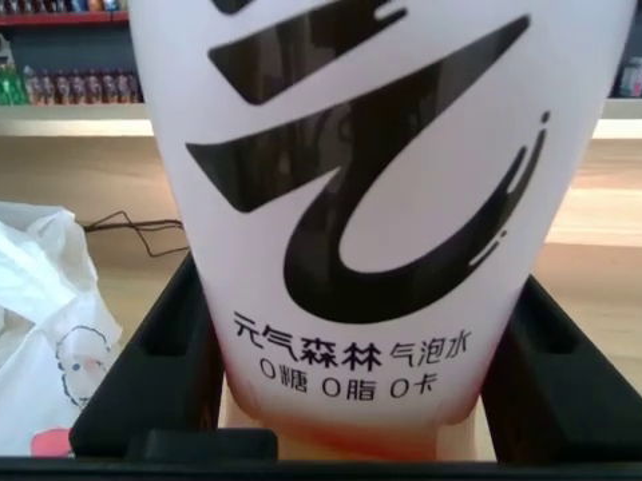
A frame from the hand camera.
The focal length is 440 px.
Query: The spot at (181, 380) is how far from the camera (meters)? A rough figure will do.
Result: ~0.07 meters.
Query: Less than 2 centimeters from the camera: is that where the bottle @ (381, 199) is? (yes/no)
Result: No.
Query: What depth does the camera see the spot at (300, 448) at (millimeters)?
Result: ~85 millimeters.
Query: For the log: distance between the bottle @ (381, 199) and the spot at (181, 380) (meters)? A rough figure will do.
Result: ~0.05 meters.
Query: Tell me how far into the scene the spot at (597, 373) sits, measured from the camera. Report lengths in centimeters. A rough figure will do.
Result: ~7 centimeters.
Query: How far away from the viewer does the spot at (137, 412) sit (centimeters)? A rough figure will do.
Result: ~7 centimeters.
